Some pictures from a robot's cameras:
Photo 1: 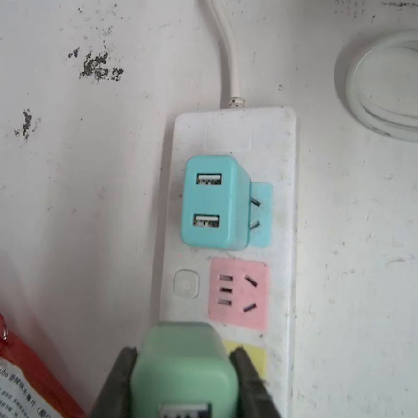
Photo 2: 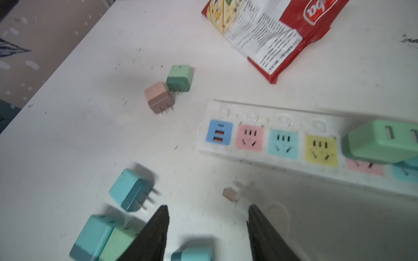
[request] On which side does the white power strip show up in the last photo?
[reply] Right
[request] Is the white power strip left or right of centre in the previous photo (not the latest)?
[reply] Right
